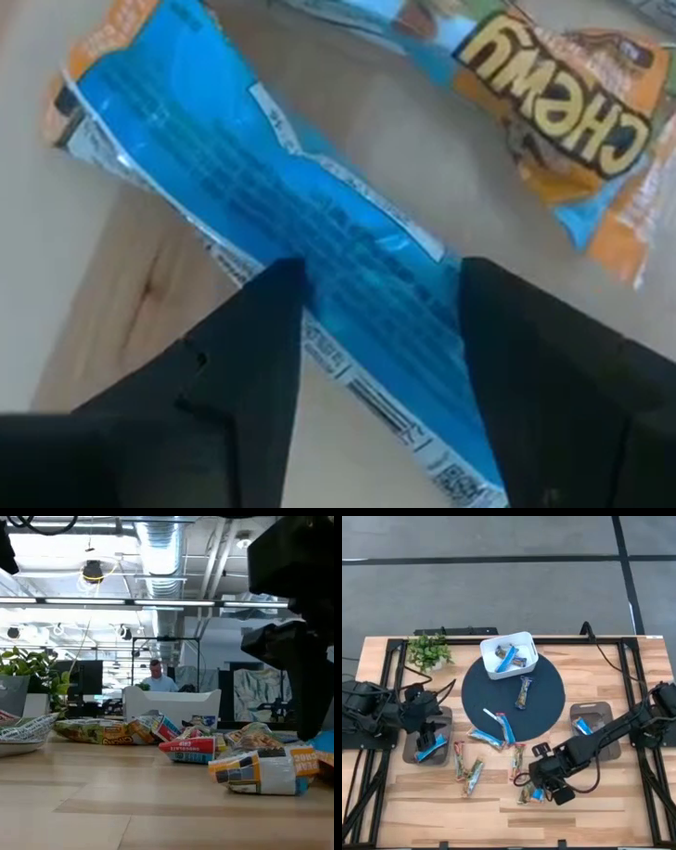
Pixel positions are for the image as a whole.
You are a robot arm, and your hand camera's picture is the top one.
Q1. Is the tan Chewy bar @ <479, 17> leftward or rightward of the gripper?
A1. Right

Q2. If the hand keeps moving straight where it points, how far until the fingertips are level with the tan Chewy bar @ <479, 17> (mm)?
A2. 6 mm

